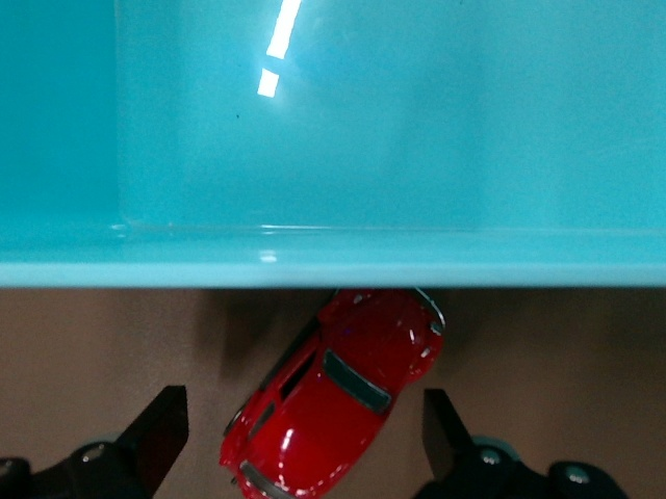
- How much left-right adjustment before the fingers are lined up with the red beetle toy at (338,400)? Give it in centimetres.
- Right: 1.2 centimetres
